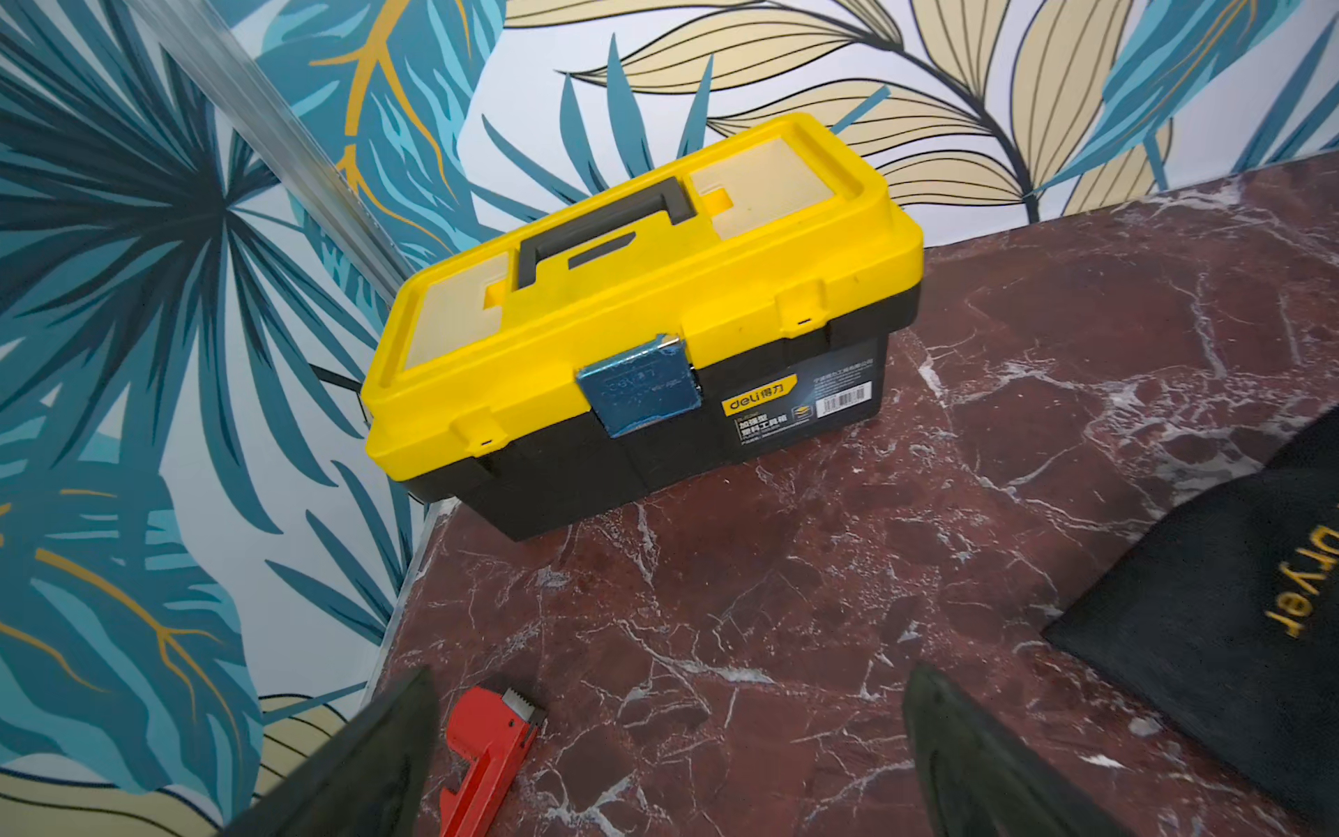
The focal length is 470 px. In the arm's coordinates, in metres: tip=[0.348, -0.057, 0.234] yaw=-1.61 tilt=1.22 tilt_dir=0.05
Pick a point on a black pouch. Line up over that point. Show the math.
Black pouch: pixel (1206, 623)
Where the gripper would land: (766, 804)
Offset right in the picture ≈ 0.216 m
Offset up in the picture ≈ 0.054 m
Picture right, in the arm's axes = (cos(yaw), sin(yaw)) = (cos(-1.61), sin(-1.61)) = (-0.039, -0.999)
Picture up, in the arm's axes = (-sin(yaw), cos(yaw)) = (0.999, -0.039)
Move = offset right * picture right + offset up * picture up = 0.216 * (-0.039, -0.999) + 0.054 * (0.999, -0.039) = (0.046, -0.218) m
New position = tip + move = (0.348, -0.057) + (0.046, -0.218) = (0.394, -0.275) m
Length of the move = sqrt(0.046^2 + (-0.218)^2) = 0.223 m
Lined up before the move (within 0.02 m)? 0.223 >= 0.02, so no
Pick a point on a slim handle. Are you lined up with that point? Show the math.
Slim handle: pixel (662, 196)
Where the gripper would land: (766, 804)
Offset right in the picture ≈ -0.014 m
Offset up in the picture ≈ 0.306 m
Picture right, in the arm's axes = (cos(yaw), sin(yaw)) = (cos(-1.61), sin(-1.61)) = (-0.039, -0.999)
Picture up, in the arm's axes = (-sin(yaw), cos(yaw)) = (0.999, -0.039)
Move = offset right * picture right + offset up * picture up = -0.014 * (-0.039, -0.999) + 0.306 * (0.999, -0.039) = (0.306, 0.002) m
New position = tip + move = (0.348, -0.057) + (0.306, 0.002) = (0.654, -0.055) m
Length of the move = sqrt(0.306^2 + 0.002^2) = 0.306 m
Lined up (within 0.02 m)? 0.306 >= 0.02, so no
